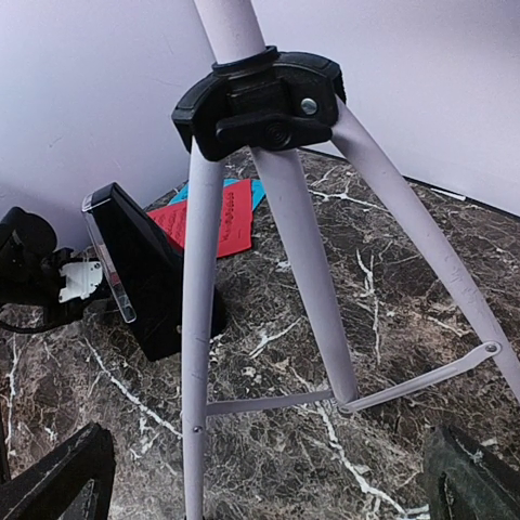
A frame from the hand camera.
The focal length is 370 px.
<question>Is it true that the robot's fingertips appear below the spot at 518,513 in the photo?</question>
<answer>No.</answer>
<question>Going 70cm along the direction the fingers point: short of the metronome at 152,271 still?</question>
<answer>no</answer>
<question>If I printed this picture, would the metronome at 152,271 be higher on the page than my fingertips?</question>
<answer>Yes.</answer>
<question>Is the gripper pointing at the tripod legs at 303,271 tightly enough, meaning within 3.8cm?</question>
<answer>yes</answer>
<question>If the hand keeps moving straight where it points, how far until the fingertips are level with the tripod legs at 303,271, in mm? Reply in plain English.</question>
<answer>Ignoring sideways offset, the tripod legs at 303,271 is ahead of the fingertips along the approach axis by 101mm.</answer>
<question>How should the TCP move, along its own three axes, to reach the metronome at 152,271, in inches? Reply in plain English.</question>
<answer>In the end effector's own frame, reaching the metronome at 152,271 takes a move of 4.8in left, 3.3in down and 10.6in forward.</answer>
